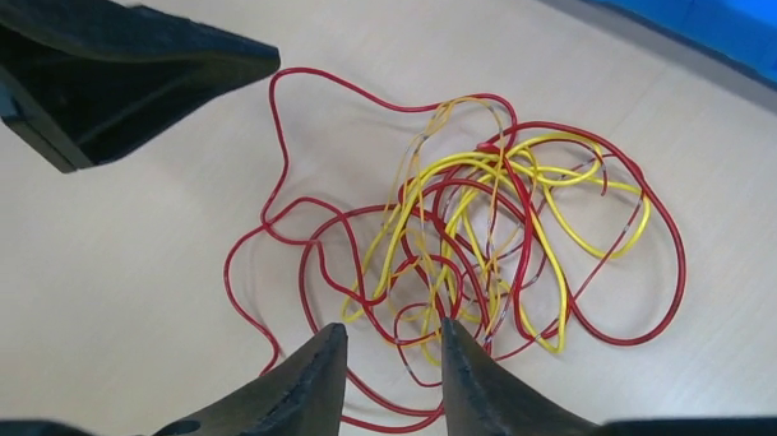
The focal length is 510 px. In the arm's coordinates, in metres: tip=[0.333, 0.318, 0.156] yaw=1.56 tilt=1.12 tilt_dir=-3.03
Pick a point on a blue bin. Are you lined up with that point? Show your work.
Blue bin: at (749, 8)
Where the gripper would land, going straight down: (463, 356)
Gap right in the image ≈ 0.137 m
Gap up in the image ≈ 0.135 m
Image right, in the arm's axes = (cos(yaw), sin(yaw)) = (cos(1.56), sin(1.56)) = (0.011, 1.000)
Image up, in the arm's axes = (-sin(yaw), cos(yaw)) = (-1.000, 0.011)
Move = gap right × image right + gap up × image up = 0.137 × (0.011, 1.000) + 0.135 × (-1.000, 0.011) = (-0.133, 0.138) m
New position = tip + move = (0.333, 0.318) + (-0.133, 0.138) = (0.200, 0.456) m
Length of the move = √((-0.133)² + 0.138²) = 0.192 m
Lined up (within 0.02 m)? 0.192 ≥ 0.02, so no
